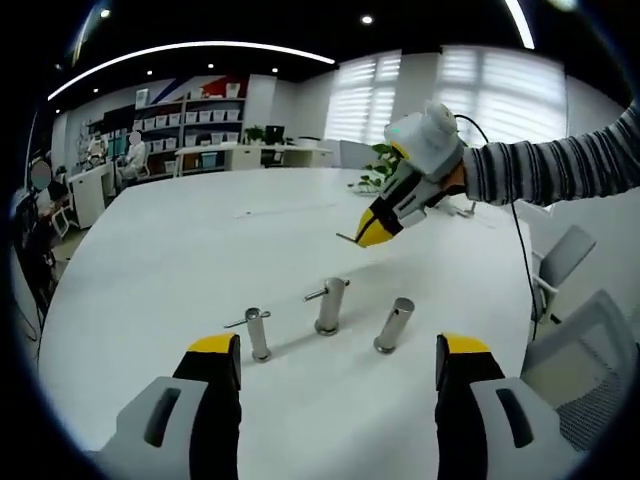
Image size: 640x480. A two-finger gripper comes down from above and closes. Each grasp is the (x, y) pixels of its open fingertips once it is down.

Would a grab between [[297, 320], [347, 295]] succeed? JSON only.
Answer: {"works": true}

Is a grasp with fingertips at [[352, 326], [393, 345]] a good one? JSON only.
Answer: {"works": false, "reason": "slips"}

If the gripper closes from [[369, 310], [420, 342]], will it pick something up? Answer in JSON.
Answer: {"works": true}

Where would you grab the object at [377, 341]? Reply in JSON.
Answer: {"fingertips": [[376, 317], [412, 334]]}

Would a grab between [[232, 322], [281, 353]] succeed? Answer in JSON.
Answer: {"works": true}

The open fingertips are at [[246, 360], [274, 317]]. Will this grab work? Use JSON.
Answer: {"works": true}

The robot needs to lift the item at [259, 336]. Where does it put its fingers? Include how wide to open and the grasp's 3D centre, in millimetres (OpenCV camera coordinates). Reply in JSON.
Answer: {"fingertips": [[238, 355], [266, 321]], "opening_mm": 45, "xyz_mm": [-68, 79, 159]}

